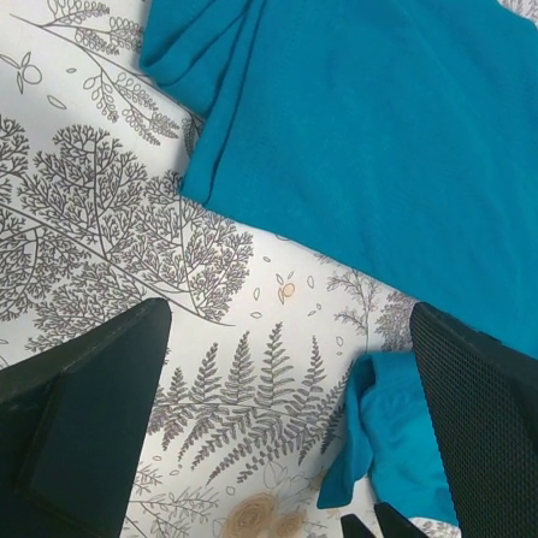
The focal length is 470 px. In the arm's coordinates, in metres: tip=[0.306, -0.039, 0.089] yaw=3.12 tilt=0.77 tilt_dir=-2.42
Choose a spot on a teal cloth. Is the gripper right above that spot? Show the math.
Teal cloth: pixel (370, 92)
Where the gripper would land: (188, 242)
Offset right in the image ≈ 0.097 m
Offset up in the image ≈ 0.059 m
Image right, in the arm's axes = (cos(yaw), sin(yaw)) = (cos(3.12), sin(3.12)) = (-1.000, 0.022)
Image up, in the arm's axes = (-sin(yaw), cos(yaw)) = (-0.022, -1.000)
Move = offset right × image right + offset up × image up = 0.097 × (-1.000, 0.022) + 0.059 × (-0.022, -1.000) = (-0.098, -0.057) m
Target = tip + move = (0.306, -0.039) + (-0.098, -0.057) = (0.208, -0.096) m
Length of the move = √((-0.098)² + (-0.057)²) = 0.113 m
Lined up (within 0.02 m)? 0.113 ≥ 0.02, so no
